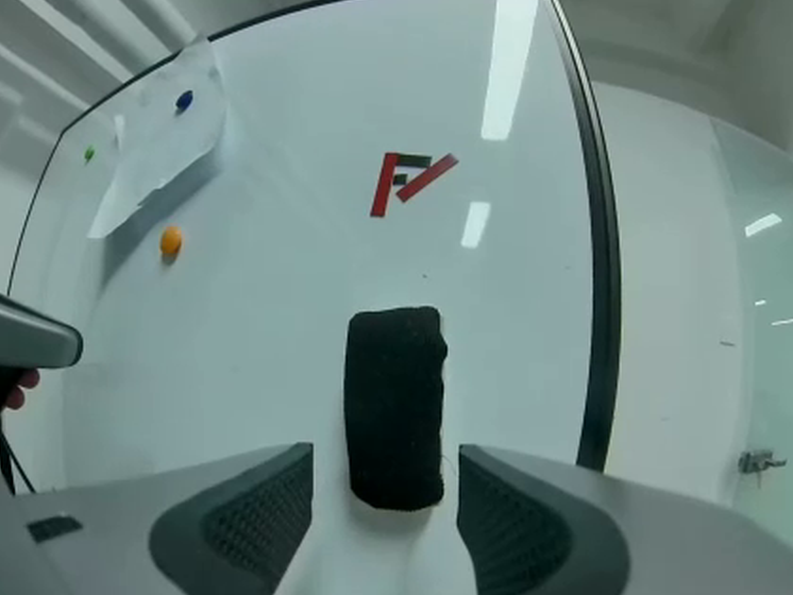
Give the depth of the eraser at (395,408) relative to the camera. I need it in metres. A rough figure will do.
0.15 m
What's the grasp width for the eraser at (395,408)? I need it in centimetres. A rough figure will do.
6 cm
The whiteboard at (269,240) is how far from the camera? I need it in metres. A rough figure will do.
0.22 m
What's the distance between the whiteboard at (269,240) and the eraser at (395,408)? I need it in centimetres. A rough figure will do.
16 cm
